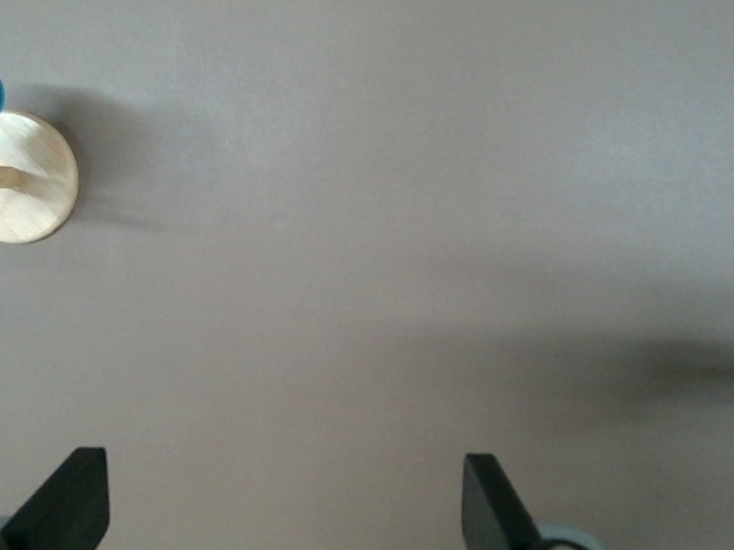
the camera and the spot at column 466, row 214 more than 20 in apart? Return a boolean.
True
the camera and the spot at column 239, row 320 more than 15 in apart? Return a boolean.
True
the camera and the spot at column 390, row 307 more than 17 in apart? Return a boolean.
True
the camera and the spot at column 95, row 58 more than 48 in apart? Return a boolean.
False
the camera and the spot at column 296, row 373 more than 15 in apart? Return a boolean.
True
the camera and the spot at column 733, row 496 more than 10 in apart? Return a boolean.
True
